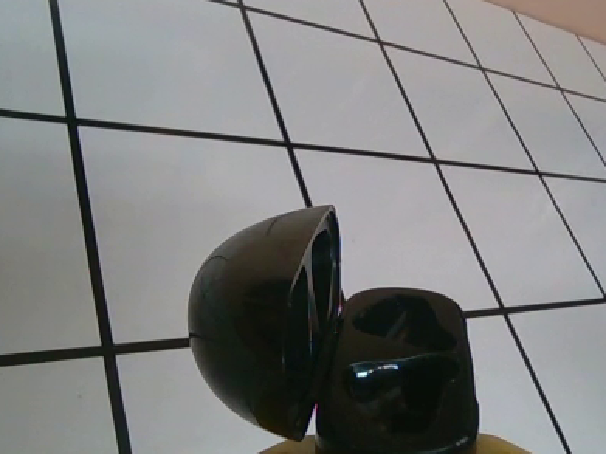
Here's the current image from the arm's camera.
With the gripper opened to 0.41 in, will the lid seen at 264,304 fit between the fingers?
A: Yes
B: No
B: No
